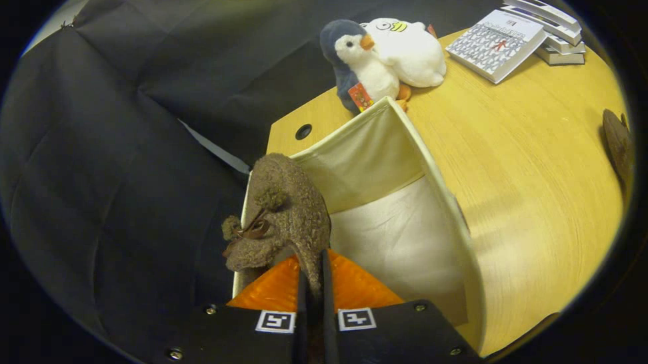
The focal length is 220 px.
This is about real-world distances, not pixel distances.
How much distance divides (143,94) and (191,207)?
536 millimetres

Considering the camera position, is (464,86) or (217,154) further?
(217,154)

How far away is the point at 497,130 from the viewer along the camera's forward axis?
25.4cm

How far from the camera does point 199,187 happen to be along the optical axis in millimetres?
689

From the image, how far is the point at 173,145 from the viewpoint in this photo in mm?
639

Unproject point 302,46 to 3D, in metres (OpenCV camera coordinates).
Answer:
(-0.062, -0.474, 0.548)

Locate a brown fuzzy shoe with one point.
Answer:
(281, 216)

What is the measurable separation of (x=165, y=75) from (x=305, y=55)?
50.5 centimetres

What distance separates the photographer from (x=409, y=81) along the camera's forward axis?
0.351 metres

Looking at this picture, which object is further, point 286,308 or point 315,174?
point 315,174

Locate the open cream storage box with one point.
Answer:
[414,213]

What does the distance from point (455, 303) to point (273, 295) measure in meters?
0.230

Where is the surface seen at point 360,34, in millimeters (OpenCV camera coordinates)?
(63, -273, 274)

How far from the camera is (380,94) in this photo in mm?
347

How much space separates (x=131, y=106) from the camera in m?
0.496

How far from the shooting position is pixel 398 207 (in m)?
0.297

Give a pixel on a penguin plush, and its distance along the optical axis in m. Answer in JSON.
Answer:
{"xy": [355, 64], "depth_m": 0.316}

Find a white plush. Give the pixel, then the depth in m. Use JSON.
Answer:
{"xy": [407, 49], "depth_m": 0.297}

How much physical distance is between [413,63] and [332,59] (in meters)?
0.147

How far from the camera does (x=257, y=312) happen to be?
0.069 m

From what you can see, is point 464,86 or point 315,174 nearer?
point 315,174
